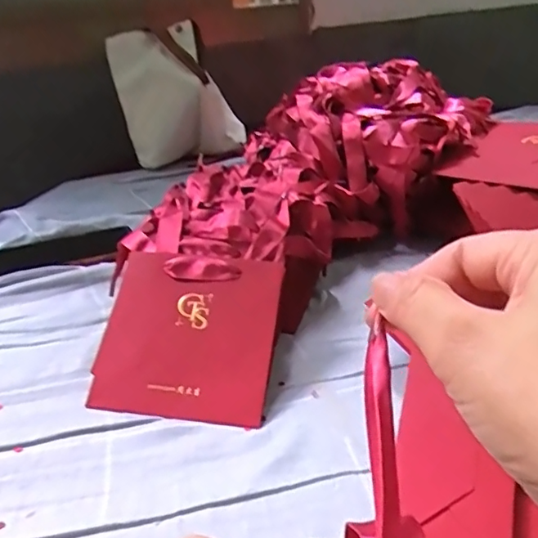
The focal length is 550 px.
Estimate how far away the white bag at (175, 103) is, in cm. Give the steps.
Opposite edges: (175, 23), (213, 154)
True span ≈ 23.0 cm
Span in pixels = √((213 − 175)² + (154 − 23)²) = 136 px
Distance = focal length × true span ÷ span in pixels = 550 × 23.0 ÷ 136 = 93.0 cm
